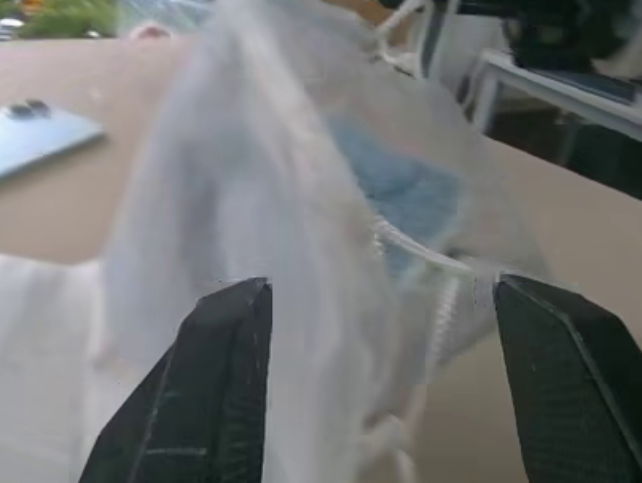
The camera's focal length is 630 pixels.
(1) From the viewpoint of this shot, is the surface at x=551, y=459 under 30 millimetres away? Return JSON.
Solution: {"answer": false}
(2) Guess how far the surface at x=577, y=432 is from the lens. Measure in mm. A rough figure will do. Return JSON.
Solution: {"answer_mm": 70}
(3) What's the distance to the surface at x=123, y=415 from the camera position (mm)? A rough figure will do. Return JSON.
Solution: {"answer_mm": 67}
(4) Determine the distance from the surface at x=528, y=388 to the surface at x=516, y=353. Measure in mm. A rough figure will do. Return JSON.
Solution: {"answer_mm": 7}
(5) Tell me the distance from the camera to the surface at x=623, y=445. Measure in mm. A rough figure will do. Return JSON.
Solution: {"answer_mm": 62}
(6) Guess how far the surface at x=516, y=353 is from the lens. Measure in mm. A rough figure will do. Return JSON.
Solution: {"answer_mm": 91}
